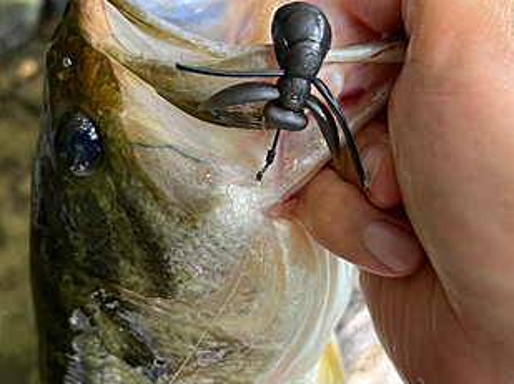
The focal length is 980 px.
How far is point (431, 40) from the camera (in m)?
0.216
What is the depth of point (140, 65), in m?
0.249
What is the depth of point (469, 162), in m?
0.209
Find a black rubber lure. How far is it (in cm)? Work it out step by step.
Position in the image: (291, 82)
Endpoints: (276, 10), (361, 185)
Size in pixels = √((361 - 276)² + (185 - 10)²) = 195 px
Real size ≈ 4.3 cm
Distance = focal length · real size / size in pixels = 980 · 4.3 / 195 = 21.6 cm
